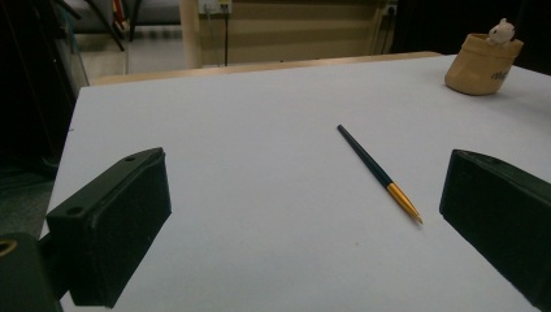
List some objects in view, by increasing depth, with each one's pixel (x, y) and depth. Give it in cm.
small white plush toy: [502, 34]; 38.0 cm
brown fabric pot: [481, 66]; 41.1 cm

